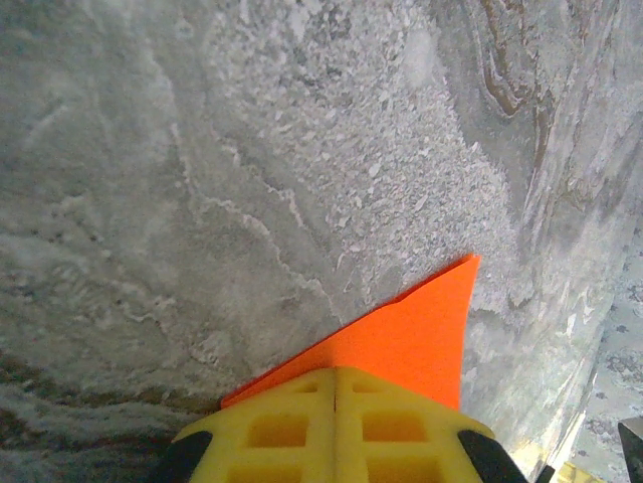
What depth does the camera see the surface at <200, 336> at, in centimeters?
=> Depth: 6.5 cm.
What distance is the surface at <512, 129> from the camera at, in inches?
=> Around 5.2 in.
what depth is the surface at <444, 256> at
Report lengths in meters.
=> 0.121 m.
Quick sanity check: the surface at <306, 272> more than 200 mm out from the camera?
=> no
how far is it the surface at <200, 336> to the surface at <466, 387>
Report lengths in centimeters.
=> My estimate is 14.0 cm.
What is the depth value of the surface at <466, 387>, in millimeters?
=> I'd say 169 mm.
